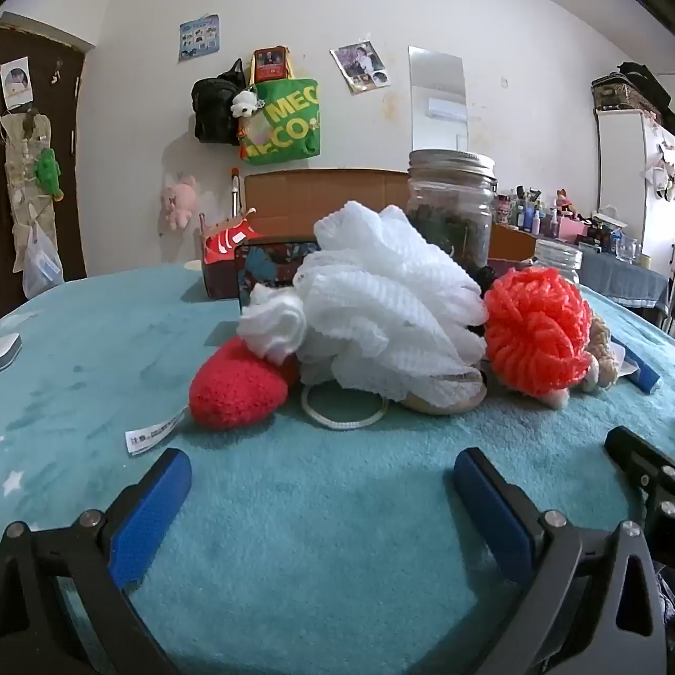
(1) Before I pick it up, is the red knitted heart wider than 7 centimetres? Yes or no?
Solution: No
(2) Compute the depth of the red knitted heart in camera coordinates. Round it.
Solution: Close to 11 centimetres.
